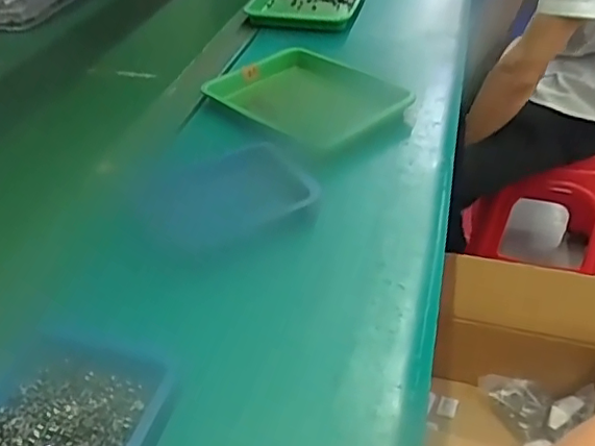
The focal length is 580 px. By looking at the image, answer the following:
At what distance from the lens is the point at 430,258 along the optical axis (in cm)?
48.6

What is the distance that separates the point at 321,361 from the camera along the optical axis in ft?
1.360

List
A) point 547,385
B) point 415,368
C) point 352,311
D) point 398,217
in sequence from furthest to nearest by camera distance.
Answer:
point 547,385, point 398,217, point 352,311, point 415,368

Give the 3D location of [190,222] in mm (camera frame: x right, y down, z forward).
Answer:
(-98, 0, 526)

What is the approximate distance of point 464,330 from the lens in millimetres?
1156

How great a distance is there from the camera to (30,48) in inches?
37.78

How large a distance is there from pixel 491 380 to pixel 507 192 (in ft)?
1.351

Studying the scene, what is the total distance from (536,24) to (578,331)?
558 mm

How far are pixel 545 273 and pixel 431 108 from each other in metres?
0.546

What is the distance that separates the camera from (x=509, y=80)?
1037 mm

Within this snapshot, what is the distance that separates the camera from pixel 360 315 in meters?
0.440

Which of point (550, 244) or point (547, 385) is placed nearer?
point (547, 385)

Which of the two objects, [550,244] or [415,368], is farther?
[550,244]

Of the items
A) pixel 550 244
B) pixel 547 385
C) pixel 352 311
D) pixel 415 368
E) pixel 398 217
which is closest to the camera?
pixel 415 368

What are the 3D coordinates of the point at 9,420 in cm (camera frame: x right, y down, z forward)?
(-18.3, 12.6, 36.5)

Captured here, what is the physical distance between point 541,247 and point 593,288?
2.125 feet

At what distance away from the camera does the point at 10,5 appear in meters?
0.913

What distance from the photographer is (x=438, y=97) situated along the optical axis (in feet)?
2.334

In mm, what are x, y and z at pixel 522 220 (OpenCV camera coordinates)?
(627, -7, 1648)

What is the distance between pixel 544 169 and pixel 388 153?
27.56 inches

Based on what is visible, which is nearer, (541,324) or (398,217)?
(398,217)

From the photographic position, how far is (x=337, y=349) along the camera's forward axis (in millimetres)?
420

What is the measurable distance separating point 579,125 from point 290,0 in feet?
1.969
